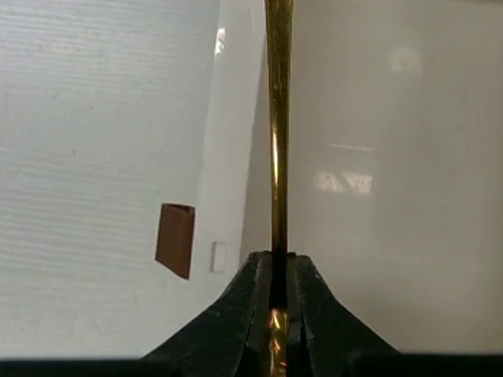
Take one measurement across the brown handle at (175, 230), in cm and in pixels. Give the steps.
Actual span ≈ 2.1 cm
Edge pixels: (171, 271), (178, 205)
Span in the image = √((178 - 171)² + (271 - 205)²) = 66 px
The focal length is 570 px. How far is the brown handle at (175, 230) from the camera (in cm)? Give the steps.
Distance = focal length × actual span / span in the image = 570 × 2.1 / 66 = 18.1 cm
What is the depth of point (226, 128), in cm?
15.9
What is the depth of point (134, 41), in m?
0.296
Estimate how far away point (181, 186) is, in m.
0.302
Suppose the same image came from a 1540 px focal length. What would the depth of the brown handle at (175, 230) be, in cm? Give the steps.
Distance = focal length × actual span / span in the image = 1540 × 2.1 / 66 = 49.0 cm
